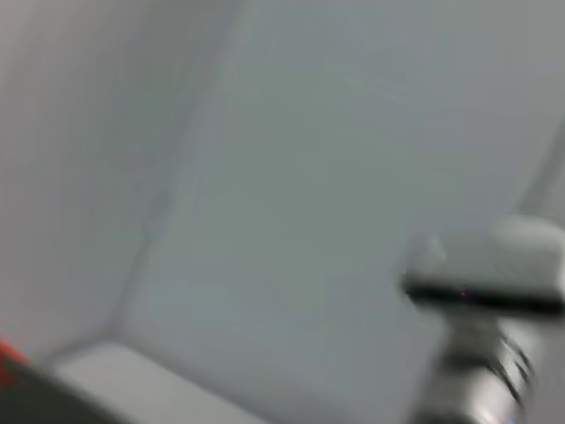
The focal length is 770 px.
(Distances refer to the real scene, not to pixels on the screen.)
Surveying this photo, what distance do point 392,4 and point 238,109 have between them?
0.695 ft

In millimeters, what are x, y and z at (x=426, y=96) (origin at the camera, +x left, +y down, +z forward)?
(-158, -127, 862)

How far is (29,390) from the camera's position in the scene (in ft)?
1.298

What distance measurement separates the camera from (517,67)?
83.5 cm

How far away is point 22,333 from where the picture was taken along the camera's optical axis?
0.737 metres

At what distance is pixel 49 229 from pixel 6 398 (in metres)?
0.319

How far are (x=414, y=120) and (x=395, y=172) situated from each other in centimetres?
6.1

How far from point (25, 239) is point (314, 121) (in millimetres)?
373

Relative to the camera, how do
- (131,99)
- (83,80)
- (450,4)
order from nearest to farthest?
(83,80)
(131,99)
(450,4)

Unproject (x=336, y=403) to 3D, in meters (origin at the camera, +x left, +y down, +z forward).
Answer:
(-0.063, 0.225, 0.908)

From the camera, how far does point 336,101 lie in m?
0.890

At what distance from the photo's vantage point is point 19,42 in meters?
0.546

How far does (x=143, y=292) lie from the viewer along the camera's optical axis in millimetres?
973

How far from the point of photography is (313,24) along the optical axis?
890 mm

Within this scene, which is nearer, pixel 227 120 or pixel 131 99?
pixel 131 99

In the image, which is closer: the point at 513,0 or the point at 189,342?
the point at 513,0

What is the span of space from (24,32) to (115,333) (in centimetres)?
50.4

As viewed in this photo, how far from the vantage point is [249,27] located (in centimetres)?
91.1

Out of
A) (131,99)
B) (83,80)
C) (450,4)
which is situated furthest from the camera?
(450,4)

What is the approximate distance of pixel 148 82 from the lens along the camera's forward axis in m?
0.758

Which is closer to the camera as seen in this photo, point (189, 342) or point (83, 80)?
point (83, 80)

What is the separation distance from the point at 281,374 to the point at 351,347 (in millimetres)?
93

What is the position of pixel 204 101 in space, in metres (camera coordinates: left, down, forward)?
(0.092, -0.132, 0.913)
